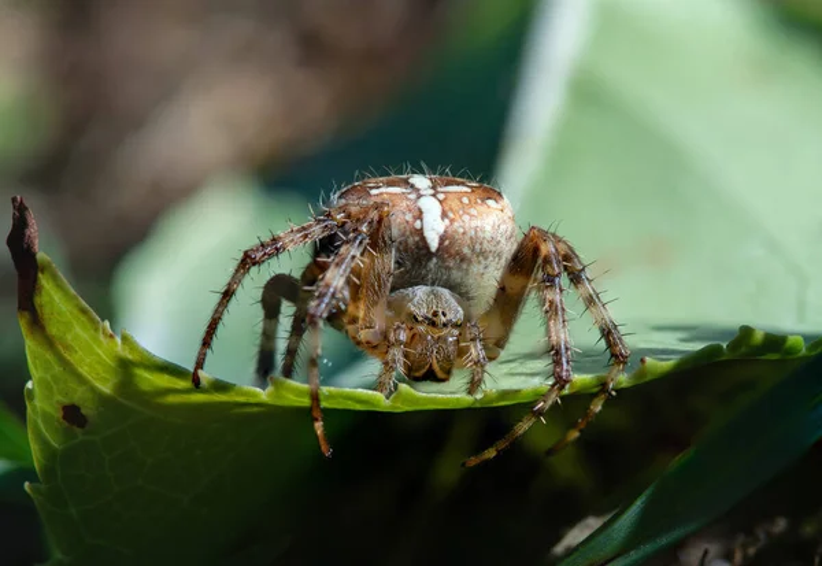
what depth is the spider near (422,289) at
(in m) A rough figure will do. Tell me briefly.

The distance between the lens and the spider near (422,289) is 0.09 m.

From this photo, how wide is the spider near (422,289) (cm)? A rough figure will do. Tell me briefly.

From the image, the width of the spider near (422,289) is estimated at 2 cm.

